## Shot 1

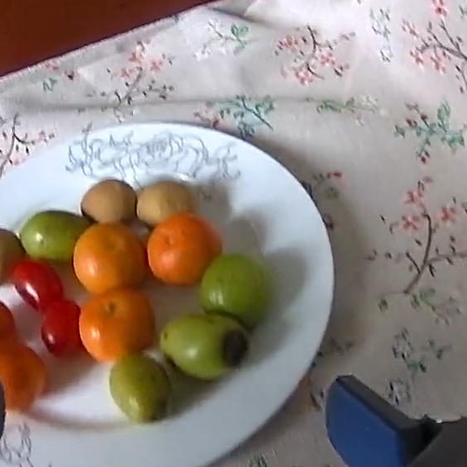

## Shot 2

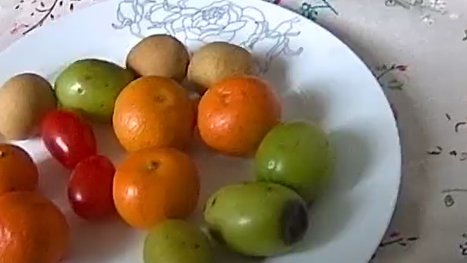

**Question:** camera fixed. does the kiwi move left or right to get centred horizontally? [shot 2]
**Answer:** right

